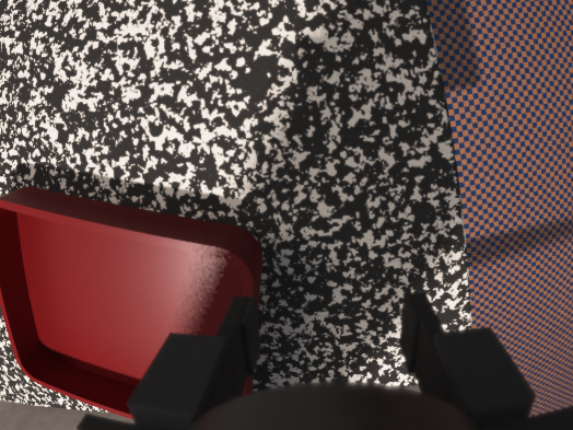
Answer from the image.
Q: distance from camera to the surface at (67, 146)?
A. 0.12 meters
B. 0.22 meters
C. 0.07 meters
D. 0.40 meters
A: B
Q: Looking at this photo, what's the depth of the surface at (354, 347)?
A. 0.43 meters
B. 0.24 meters
A: B
Q: Range to the tray at pixel (108, 287)?
A. 0.16 meters
B. 0.25 meters
C. 0.11 meters
A: B
Q: Can you tell how far the surface at (278, 27) is from the camera?
A. 0.31 meters
B. 0.51 meters
C. 0.19 meters
D. 0.11 meters
A: C
Q: Along the viewing direction, how far away is the surface at (214, 275)?
A. 0.23 meters
B. 0.16 meters
A: A
Q: Determine whether the surface at (497, 324) is positioned farther from the camera than the surface at (117, 111).
A. Yes
B. No
A: A
